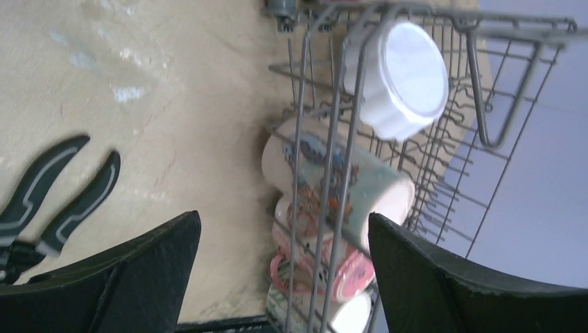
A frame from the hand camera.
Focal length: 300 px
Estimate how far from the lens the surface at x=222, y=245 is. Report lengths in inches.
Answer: 15.4 in or so.
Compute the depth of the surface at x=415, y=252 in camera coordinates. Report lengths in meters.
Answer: It's roughly 0.091 m from the lens.
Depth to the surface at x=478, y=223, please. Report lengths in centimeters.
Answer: 79.6 cm from the camera.
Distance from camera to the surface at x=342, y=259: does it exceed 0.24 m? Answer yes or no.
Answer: Yes.
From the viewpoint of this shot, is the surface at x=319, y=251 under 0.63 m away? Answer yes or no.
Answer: Yes.
